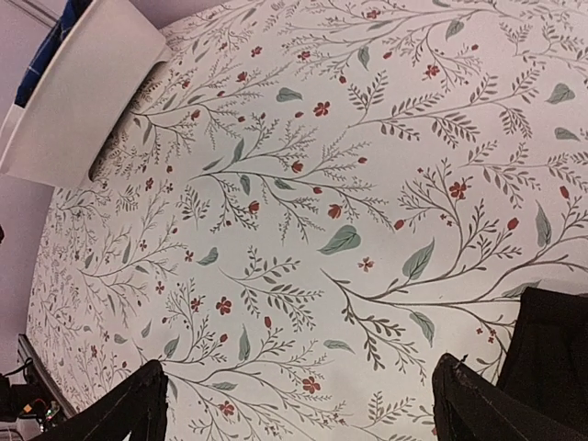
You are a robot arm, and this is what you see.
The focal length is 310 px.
my fingertips and the cloth located at x=537, y=400, less than 10 inches apart?
A. No B. Yes
Answer: B
